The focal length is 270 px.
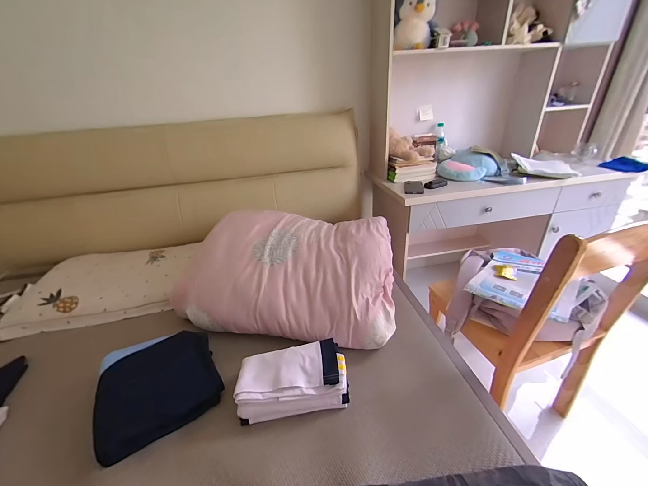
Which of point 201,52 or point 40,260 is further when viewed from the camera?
point 201,52

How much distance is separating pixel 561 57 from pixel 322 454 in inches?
76.62

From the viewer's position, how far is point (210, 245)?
0.937m

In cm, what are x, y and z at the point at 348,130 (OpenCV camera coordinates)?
(13.0, -59.1, 143.3)

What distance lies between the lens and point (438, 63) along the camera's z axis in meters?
1.432

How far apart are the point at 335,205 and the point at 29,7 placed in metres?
1.901

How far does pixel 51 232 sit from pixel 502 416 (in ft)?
7.261

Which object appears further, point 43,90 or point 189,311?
point 43,90

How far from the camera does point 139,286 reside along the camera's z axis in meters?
1.048

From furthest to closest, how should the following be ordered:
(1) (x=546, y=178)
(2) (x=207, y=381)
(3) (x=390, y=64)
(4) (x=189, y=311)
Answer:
(1) (x=546, y=178) > (3) (x=390, y=64) > (4) (x=189, y=311) > (2) (x=207, y=381)

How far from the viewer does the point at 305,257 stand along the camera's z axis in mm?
878

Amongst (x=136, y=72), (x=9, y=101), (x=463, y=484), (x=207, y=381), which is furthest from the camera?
(x=136, y=72)

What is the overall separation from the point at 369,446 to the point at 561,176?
143.4cm

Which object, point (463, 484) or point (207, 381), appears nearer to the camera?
point (463, 484)

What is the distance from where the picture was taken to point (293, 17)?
1620mm

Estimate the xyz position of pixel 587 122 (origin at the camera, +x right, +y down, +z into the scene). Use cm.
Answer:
(148.6, -68.1, 153.6)

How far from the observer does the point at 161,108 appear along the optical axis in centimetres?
194.0

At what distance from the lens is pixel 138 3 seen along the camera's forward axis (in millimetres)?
1620

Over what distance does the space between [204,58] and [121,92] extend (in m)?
0.576

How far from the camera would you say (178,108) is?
1998mm

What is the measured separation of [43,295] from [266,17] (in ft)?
6.056

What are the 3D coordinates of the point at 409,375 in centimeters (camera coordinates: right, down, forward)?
(22.3, 34.7, 71.5)

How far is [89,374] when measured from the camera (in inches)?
30.98
